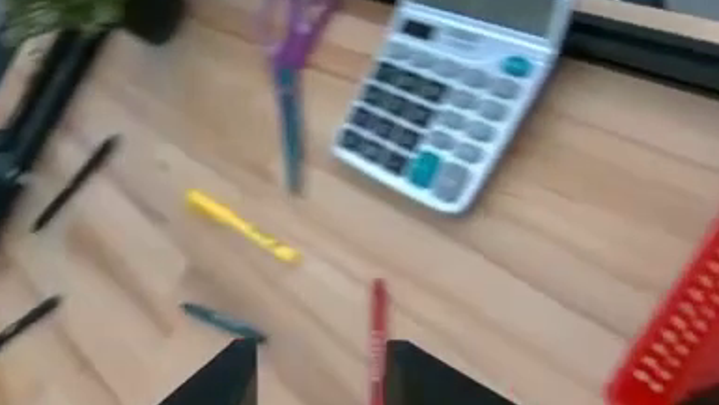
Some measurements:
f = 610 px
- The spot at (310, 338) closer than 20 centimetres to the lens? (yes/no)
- No
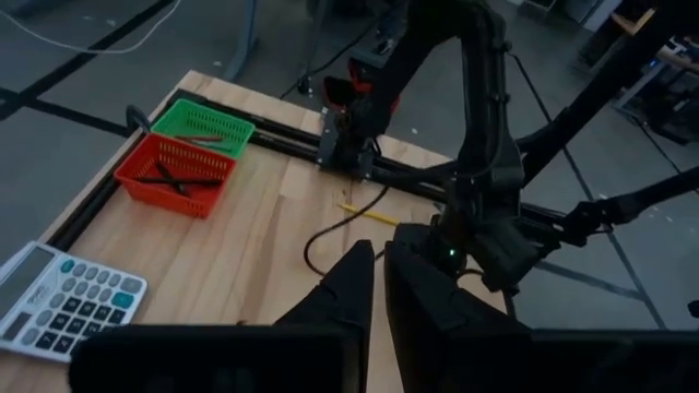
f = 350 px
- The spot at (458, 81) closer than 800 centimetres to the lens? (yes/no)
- Yes
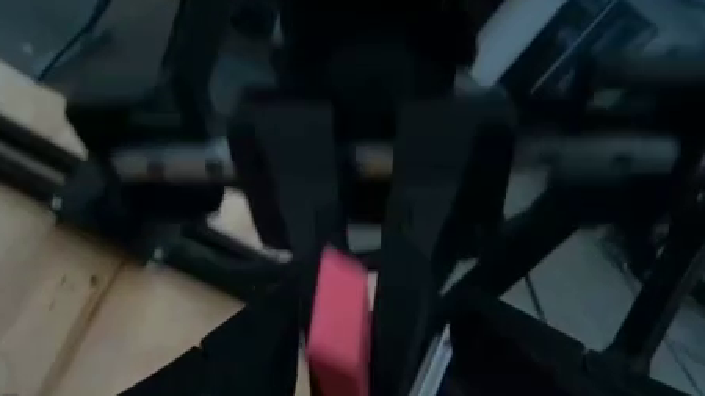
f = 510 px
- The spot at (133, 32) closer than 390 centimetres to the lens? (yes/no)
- Yes
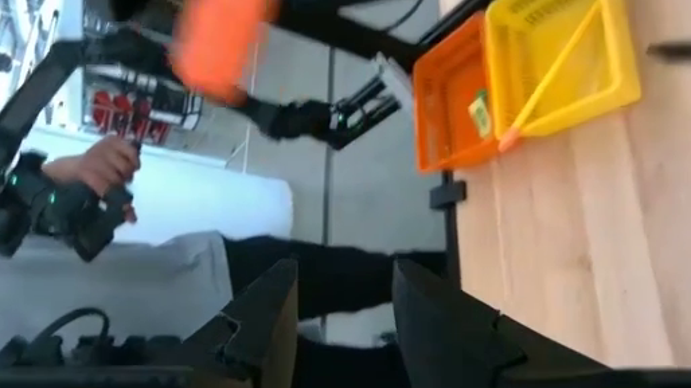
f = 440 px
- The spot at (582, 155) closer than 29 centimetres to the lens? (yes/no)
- No
